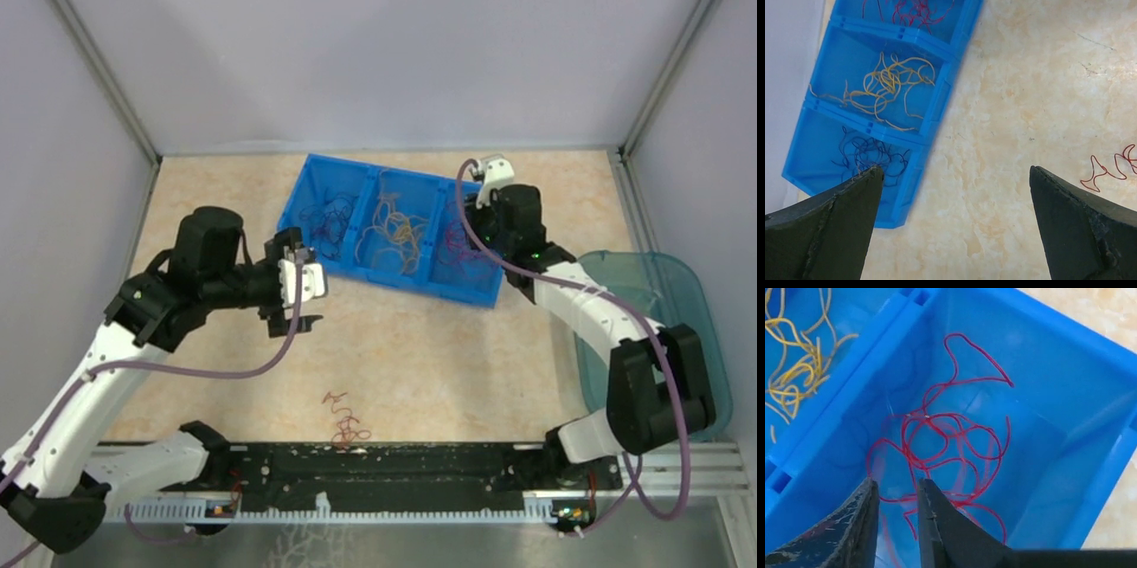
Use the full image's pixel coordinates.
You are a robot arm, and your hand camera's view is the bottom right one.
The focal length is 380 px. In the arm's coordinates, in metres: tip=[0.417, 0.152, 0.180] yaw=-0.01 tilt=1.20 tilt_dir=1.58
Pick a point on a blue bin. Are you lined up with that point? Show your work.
Blue bin: pixel (1062, 318)
Where the gripper would land if lowered straight down: (908, 523)
Gap right in the picture ≈ 0.092 m
Gap up in the picture ≈ 0.106 m
Picture right, in the arm's axes = (cos(yaw), sin(yaw)) = (cos(-0.01), sin(-0.01)) = (1.000, -0.010)
Picture up, in the arm's axes = (-sin(yaw), cos(yaw)) = (0.010, 1.000)
Move = gap right × picture right + gap up × picture up = 0.092 × (1.000, -0.010) + 0.106 × (0.010, 1.000) = (0.093, 0.105) m
Goal = tip + move = (0.417, 0.152) + (0.093, 0.105) = (0.510, 0.257) m
Distance to move = √(0.093² + 0.105²) = 0.140 m
Lined up (within 0.02 m)? 0.140 ≥ 0.02, so no
